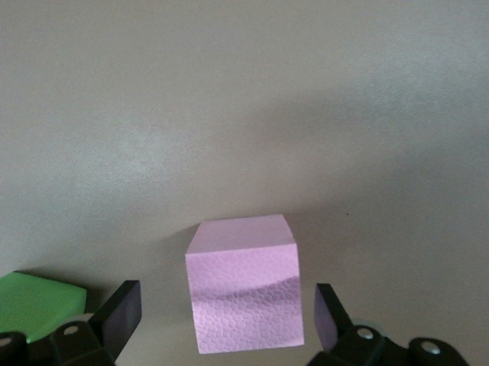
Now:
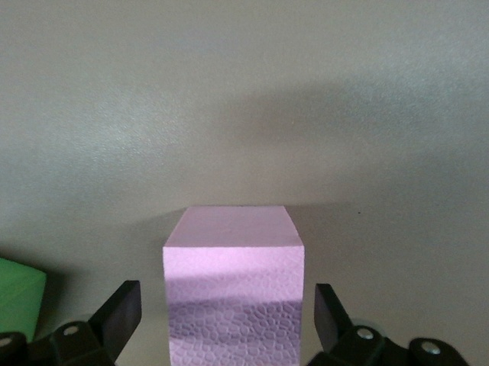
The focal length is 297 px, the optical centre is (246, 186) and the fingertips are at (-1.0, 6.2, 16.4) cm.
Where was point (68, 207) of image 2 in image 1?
[101, 231]
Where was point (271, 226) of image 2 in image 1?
[271, 230]
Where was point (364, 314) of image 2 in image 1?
[364, 312]
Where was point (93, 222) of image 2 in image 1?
[123, 242]
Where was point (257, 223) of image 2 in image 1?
[259, 230]
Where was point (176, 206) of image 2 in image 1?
[191, 222]
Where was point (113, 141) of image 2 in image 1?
[135, 173]
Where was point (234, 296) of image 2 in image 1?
[244, 289]
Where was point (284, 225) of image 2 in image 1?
[281, 229]
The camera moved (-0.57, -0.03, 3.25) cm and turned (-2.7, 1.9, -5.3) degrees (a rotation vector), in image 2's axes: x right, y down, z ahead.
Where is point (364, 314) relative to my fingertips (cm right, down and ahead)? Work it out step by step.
In image 1: (364, 312)
Lens distortion: small
With the camera's turn undone = (364, 312) rotated by (2.7, -1.9, 5.3) degrees = (340, 304)
Disparity in x = 340 - 364 = -24 px
Pixels from centre = 340 - 246 = 94 px
Depth = (focal length * move right - pixels from centre * move ahead) / disparity = (297 * (-0.57) - 94 * 3.25) / (-24) = (-169.29 - 305.5) / (-24) = -474.79 / (-24) = 19.8 cm
Right of the camera ~ 7.9 cm
Down from the camera ~ 8.7 cm
From the fingertips = (right, down, depth) - fingertips = (7.9, 8.7, 19.8) - (-1.0, 6.2, 16.4) = (8.9, 2.5, 3.4) cm
Is that point where the fingertips would close? no
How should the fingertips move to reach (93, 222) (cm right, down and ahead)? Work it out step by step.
In image 1: (123, 242)
Lens distortion: small
With the camera's turn undone = (123, 242) rotated by (2.7, -1.9, 5.3) degrees = (108, 216)
Disparity in x = 108 - 93 = 15 px
Pixels from centre = 108 - 246 = -138 px
Depth = (focal length * move right - pixels from centre * move ahead) / disparity = (297 * (-0.57) - (-138) * 3.25) / 15 = (-169.29 - (-448.5)) / 15 = 279.21 / 15 = 18.6 cm
Right of the camera = (x - centre x) * depth / focal length = (93 - 246) * 18.6 / 297 = -9.6 cm
Down from the camera = (y - centre y) * depth / focal length = (222 - 186) * 18.6 / 297 = 2.3 cm
From the fingertips = (right, down, depth) - fingertips = (-9.6, 2.3, 18.6) - (-1.0, 6.2, 16.4) = (-8.6, -3.9, 2.2) cm
Is that point where the fingertips would close? no
